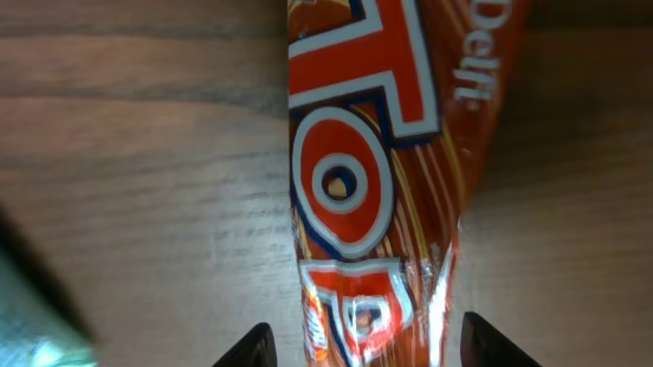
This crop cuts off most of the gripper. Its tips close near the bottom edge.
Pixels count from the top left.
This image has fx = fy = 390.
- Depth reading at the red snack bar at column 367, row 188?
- 8.0 cm
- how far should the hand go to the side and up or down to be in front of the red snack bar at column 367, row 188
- right 0.2 cm; up 4.2 cm
